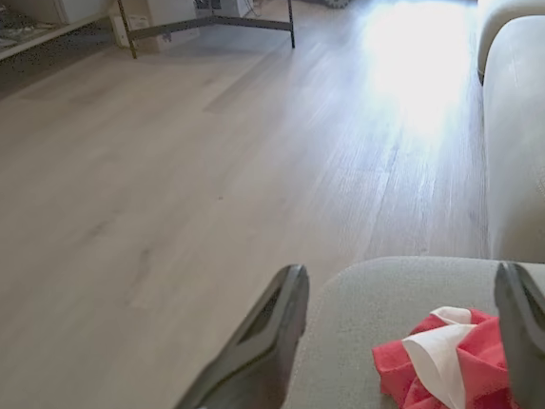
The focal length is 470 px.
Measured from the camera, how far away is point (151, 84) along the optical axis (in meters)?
2.001

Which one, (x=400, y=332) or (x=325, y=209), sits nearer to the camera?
(x=400, y=332)

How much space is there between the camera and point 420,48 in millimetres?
2140

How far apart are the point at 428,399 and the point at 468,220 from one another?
2.842ft

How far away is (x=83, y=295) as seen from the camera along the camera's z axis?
106.1cm

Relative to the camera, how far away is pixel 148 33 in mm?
2264

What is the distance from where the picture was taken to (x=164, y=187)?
136.3cm

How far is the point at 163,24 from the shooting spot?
2.294 meters

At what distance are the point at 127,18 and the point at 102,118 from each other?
2.365 feet

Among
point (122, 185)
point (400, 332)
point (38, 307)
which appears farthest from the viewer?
point (122, 185)

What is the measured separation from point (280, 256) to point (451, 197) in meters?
0.465

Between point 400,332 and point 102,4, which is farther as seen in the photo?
point 102,4

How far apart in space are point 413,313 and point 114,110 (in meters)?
1.587

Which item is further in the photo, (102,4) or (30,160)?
(102,4)

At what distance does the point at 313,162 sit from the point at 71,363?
0.761m

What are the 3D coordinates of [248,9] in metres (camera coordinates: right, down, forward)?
(-0.125, -1.111, 2.796)

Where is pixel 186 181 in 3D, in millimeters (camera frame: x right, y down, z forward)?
(-221, -64, 1385)

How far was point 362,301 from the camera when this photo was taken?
483mm

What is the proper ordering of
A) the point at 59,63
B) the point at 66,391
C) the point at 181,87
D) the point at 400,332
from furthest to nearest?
the point at 59,63 → the point at 181,87 → the point at 66,391 → the point at 400,332

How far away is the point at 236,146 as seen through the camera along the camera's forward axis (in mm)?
1517

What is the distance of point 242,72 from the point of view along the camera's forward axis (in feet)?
6.713

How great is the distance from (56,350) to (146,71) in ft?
4.659

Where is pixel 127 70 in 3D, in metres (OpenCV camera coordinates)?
(-0.573, -0.552, 2.154)
